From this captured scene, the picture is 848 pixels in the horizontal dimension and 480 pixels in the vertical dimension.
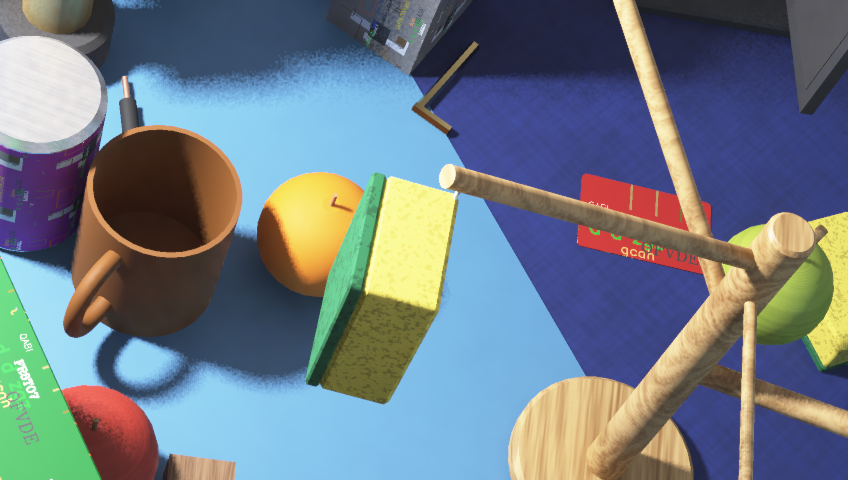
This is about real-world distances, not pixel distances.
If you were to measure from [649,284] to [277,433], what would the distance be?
25.9 cm

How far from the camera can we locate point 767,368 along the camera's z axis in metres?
1.13

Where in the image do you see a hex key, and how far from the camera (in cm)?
[440, 86], 116.5 cm

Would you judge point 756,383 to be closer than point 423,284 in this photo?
No

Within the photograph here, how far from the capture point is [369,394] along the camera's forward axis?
79.3cm

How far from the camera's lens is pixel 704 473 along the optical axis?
3.542 feet

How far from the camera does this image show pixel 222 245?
980 millimetres

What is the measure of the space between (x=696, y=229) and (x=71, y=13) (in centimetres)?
39.2

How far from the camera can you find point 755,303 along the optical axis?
86.9 cm

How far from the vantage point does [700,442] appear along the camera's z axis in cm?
109.0

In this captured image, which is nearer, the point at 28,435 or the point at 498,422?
the point at 28,435

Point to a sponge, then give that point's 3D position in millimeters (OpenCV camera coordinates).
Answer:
(383, 288), at (-16, 19, 727)

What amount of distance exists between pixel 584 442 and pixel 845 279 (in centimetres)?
20.7

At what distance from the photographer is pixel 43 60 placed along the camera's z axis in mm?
975

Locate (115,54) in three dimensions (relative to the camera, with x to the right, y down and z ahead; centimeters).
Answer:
(-18.6, -11.2, 112.3)

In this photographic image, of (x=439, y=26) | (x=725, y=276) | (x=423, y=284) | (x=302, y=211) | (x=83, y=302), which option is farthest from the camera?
(x=439, y=26)

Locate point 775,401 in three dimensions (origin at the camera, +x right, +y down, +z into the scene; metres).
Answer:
(0.176, 0.081, 0.930)

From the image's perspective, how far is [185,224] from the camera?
3.506ft
